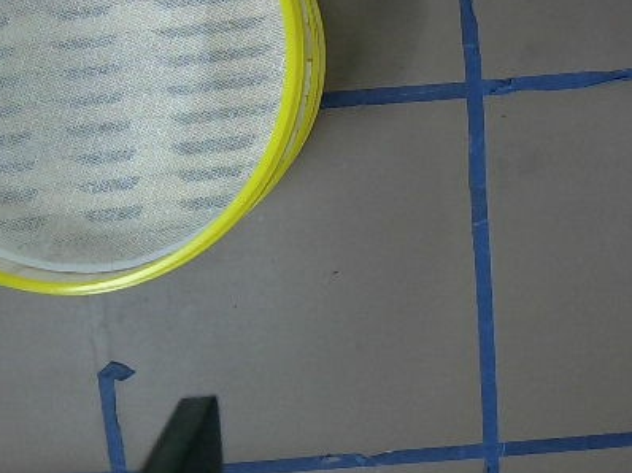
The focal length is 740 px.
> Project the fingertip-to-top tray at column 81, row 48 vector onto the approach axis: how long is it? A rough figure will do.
0.20 m
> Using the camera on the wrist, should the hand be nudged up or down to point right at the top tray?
Up
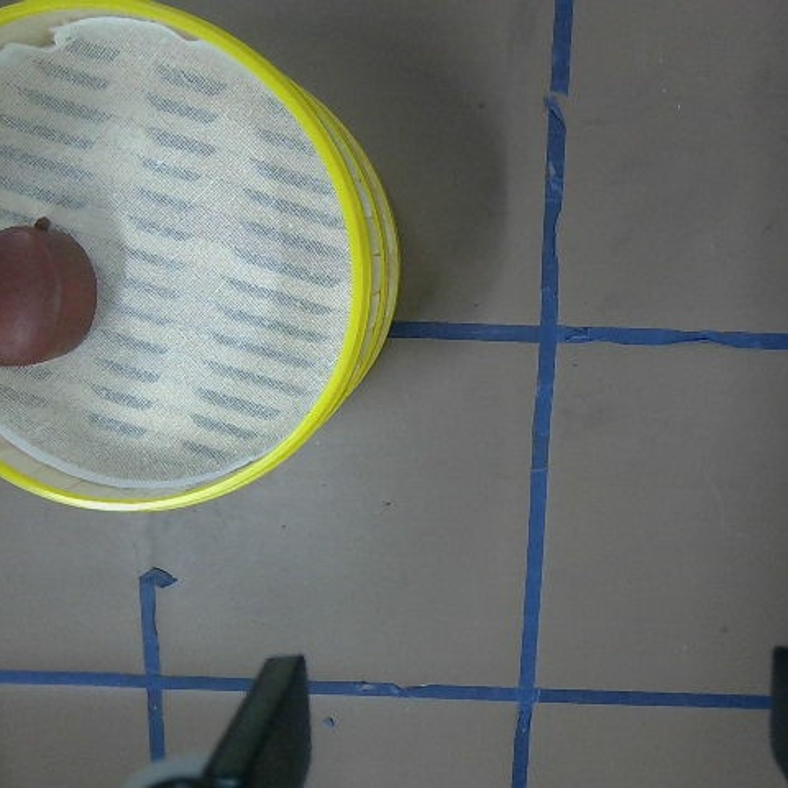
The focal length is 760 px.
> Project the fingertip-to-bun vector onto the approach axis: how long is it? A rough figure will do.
0.17 m
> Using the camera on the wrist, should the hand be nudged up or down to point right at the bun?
Up
